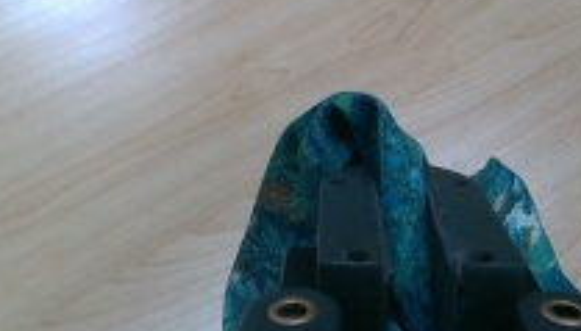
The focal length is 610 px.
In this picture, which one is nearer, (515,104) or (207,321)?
(207,321)

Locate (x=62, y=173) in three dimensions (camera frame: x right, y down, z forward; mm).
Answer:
(-97, 4, 268)

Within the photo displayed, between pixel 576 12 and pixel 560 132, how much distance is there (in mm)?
92

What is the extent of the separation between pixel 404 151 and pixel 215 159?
0.182 metres

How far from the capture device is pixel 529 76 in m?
0.305

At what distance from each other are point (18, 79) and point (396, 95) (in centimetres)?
18.1

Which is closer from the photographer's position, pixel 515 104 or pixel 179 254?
pixel 179 254

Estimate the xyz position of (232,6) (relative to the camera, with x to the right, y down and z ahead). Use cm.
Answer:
(-3.1, -8.5, 33.1)

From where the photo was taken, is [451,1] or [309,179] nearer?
[309,179]

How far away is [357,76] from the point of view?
303mm

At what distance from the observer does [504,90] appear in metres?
0.299

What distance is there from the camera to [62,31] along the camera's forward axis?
317 millimetres

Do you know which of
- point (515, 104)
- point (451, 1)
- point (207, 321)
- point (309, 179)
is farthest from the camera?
point (451, 1)

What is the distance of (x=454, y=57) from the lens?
1.023 ft

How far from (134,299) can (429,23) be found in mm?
208

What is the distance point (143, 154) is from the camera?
27.4 cm

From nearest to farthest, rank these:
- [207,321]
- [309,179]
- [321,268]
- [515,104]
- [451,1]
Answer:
[321,268] → [309,179] → [207,321] → [515,104] → [451,1]

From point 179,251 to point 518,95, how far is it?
0.595 ft

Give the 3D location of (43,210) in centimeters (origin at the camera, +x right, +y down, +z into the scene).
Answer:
(-10.1, 1.9, 25.8)

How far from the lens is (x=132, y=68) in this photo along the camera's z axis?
304 mm

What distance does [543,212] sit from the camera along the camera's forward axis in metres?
0.257

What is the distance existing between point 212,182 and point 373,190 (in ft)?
0.576

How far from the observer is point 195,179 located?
267 mm
